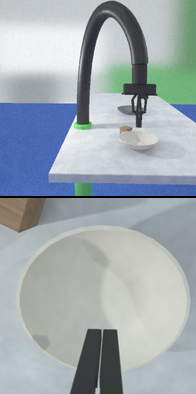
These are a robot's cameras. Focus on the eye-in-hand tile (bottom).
Is the camera closer to point 39,308 than to point 54,206?
no

What distance separates the bowl at pixel 103,294 from the camera?
Looking through the camera, the bowl at pixel 103,294 is about 18.6 cm away.

How far away does point 4,244 sit from the point where this was shot?
The estimated depth of point 4,244 from the camera is 17.1 cm.

Can you tell if point 101,268 is closer to the camera than point 65,378?
yes

Guess how far point 13,273 is from the lens.
The distance between the lens and point 13,273 is 18.4 cm.

Give me the direct distance from the bowl at pixel 103,294 to point 65,378.
Measured in 3D, the distance from the bowl at pixel 103,294 to point 65,378 is 14.6 cm.

Point 191,273 — depth?
Measured from the camera, point 191,273 is 17.5 cm away.

Point 54,206 from point 191,273, distance?
Taking depth into account, point 54,206 and point 191,273 are 14.0 cm apart.

